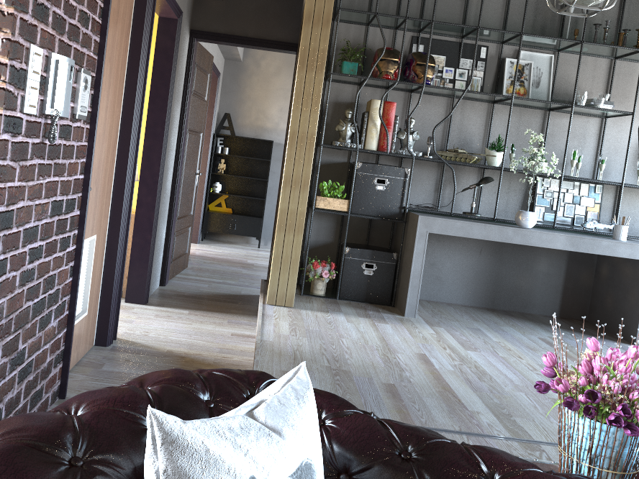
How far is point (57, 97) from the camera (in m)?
2.71
